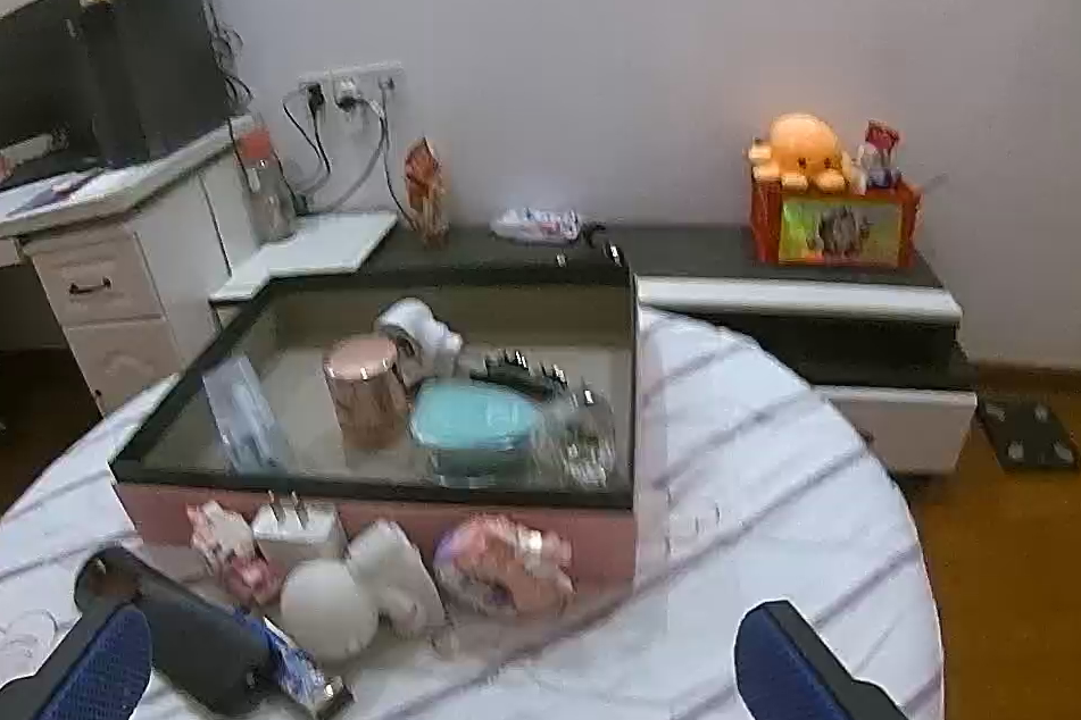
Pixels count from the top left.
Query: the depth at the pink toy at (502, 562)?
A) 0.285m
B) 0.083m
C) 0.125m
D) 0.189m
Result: A) 0.285m
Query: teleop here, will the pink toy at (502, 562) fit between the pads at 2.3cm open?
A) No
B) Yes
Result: A) No
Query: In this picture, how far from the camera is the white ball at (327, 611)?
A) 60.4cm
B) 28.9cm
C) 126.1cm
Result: B) 28.9cm
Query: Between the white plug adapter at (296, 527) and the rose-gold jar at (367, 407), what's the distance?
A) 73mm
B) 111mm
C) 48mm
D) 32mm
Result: B) 111mm
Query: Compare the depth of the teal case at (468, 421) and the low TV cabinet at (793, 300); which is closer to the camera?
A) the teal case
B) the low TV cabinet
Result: A) the teal case
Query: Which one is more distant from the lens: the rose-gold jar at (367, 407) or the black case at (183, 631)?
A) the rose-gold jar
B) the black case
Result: A) the rose-gold jar
